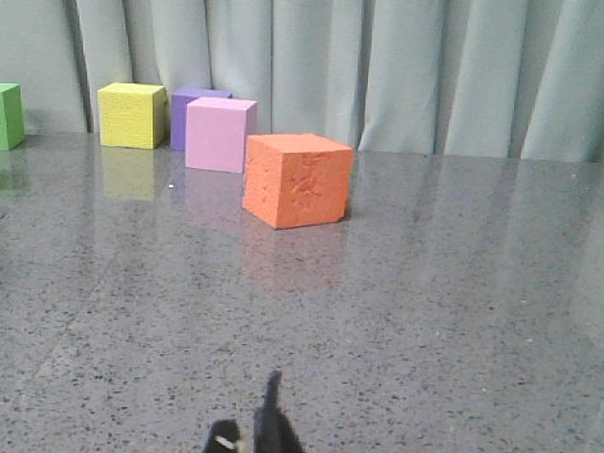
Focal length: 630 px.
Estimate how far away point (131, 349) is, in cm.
31.7
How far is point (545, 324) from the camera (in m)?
0.363
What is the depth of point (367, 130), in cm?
73.7
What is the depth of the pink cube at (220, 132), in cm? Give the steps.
Physical size ≈ 6.7 cm
Opposite edges: (218, 170), (222, 100)
Size in pixels = √((222 - 218)² + (170 - 100)²) = 70 px
Distance = focal length · physical size / size in pixels = 630 · 6.7 / 70 = 60.3 cm
